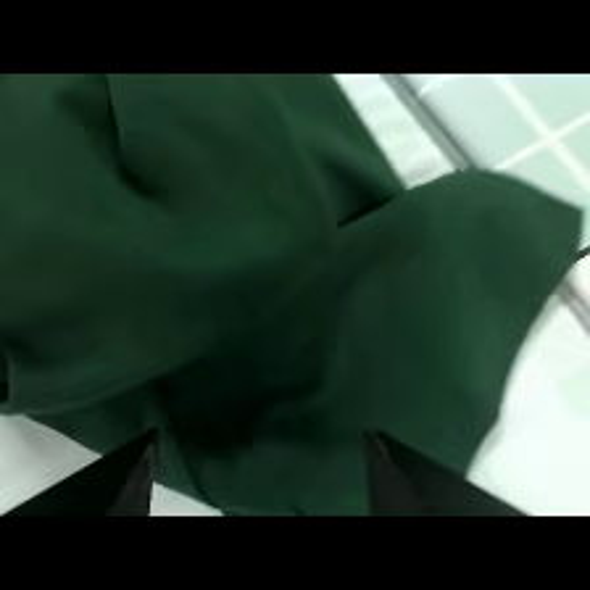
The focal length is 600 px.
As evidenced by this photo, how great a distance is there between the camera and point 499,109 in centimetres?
28.1

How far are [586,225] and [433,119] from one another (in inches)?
3.28

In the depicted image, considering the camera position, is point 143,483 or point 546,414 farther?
point 546,414

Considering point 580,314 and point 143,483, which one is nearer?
point 143,483

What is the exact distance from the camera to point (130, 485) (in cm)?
16.2

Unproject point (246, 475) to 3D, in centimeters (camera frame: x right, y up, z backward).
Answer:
(-0.4, -6.2, -25.3)

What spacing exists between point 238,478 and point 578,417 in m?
0.14

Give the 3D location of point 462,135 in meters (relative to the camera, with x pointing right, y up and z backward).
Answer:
(0.096, 0.089, -0.281)

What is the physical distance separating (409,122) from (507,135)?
0.04 meters

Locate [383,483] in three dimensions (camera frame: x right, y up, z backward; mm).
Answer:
(37, -45, -174)

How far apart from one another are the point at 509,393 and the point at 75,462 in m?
0.19

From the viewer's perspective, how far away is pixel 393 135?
28.7 centimetres

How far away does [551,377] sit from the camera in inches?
9.78

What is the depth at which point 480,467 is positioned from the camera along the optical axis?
24.8cm

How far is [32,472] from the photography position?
0.28m

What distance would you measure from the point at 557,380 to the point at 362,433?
0.270 ft

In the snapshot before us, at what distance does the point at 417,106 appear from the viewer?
0.29m

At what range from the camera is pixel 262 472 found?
0.25 m

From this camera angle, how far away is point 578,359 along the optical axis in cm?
24.8

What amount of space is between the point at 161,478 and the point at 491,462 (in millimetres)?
137

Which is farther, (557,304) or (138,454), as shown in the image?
(557,304)
